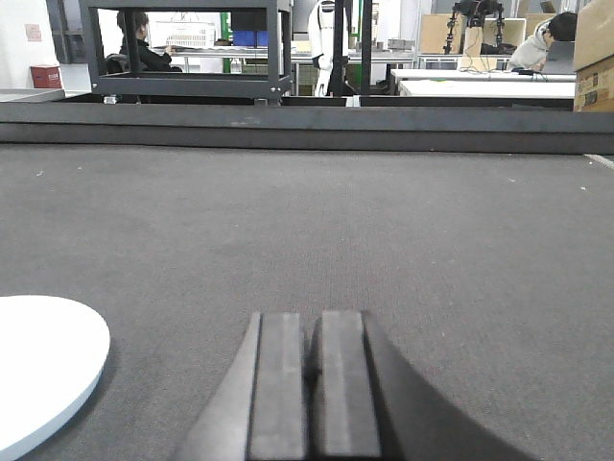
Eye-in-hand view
what depth is the spot at pixel (82, 203) at
I need it in cm. Just the number. Answer: 65.1
I want to know how far the plate at (38, 369) is from the camera. I need it in cm. Just the number. Answer: 33.7
Tell me the distance between the spot at pixel (391, 329) and the plate at (38, 369). I need it in cm. Just the number. Answer: 26.4
From the camera's point of view, is the spot at pixel (283, 185) or the spot at pixel (349, 330) farther away? Answer: spot at pixel (283, 185)
If you measured straight from the spot at pixel (283, 185) to the spot at pixel (349, 330) with a ruler, what would you get? I need it in cm. Just the number. Answer: 63.5
Please identify which of the spot at pixel (97, 219) and the spot at pixel (391, 329) is nearest the camera. Answer: spot at pixel (391, 329)
Seen from the camera, which is farther off, the spot at pixel (311, 290) or the spot at pixel (358, 188)? Answer: spot at pixel (358, 188)
